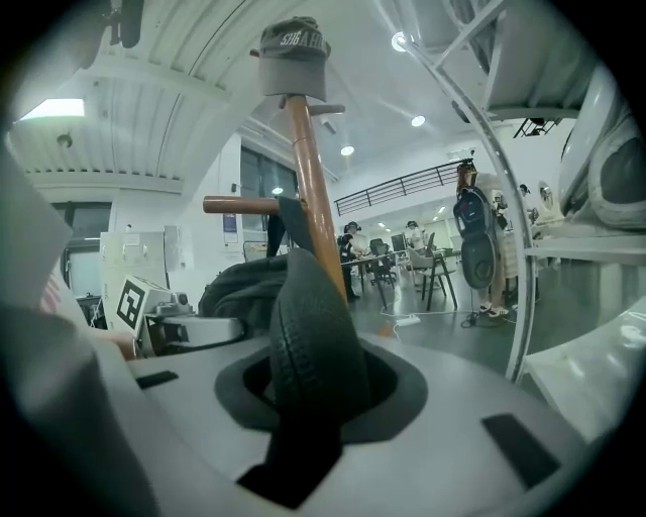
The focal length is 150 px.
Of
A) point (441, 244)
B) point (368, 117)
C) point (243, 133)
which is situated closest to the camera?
point (243, 133)

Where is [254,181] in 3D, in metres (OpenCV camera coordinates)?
(-1.848, -2.058, 3.781)

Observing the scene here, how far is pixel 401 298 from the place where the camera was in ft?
7.287

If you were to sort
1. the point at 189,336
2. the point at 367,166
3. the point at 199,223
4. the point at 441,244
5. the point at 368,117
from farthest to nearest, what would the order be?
the point at 367,166 > the point at 441,244 > the point at 368,117 > the point at 199,223 > the point at 189,336

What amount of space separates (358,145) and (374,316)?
5641 millimetres

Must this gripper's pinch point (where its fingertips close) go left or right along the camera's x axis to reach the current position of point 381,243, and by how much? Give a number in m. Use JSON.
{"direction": "right", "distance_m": 1.380}

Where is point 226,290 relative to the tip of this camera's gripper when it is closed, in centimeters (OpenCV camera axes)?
(-9.2, -1.6, 3.6)

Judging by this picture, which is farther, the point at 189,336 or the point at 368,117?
the point at 368,117

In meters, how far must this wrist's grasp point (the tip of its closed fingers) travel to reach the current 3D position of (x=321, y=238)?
0.083

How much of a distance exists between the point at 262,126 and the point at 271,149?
2.552 feet

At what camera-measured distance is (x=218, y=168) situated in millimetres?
2642

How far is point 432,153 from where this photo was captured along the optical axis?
4128 mm

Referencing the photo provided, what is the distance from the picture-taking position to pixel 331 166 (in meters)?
5.713

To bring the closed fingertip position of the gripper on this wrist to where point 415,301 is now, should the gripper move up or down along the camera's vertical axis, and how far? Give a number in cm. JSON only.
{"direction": "down", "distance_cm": 60.1}

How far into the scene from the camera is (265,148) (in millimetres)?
3840

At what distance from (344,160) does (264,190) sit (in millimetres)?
3491

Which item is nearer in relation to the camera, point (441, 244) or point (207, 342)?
point (207, 342)

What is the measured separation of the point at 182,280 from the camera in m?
1.645

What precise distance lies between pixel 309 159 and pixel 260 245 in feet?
11.652

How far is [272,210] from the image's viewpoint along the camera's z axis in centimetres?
14.7

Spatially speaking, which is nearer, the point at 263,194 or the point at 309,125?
the point at 309,125

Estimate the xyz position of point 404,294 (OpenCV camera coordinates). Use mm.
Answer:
(1402, 662, 2351)

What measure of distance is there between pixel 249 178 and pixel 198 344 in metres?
4.521

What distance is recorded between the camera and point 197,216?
224.3cm

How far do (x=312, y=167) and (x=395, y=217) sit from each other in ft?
19.538

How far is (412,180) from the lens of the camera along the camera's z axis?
4714mm

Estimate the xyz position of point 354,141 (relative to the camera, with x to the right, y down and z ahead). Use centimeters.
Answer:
(117.2, -399.9, 456.5)
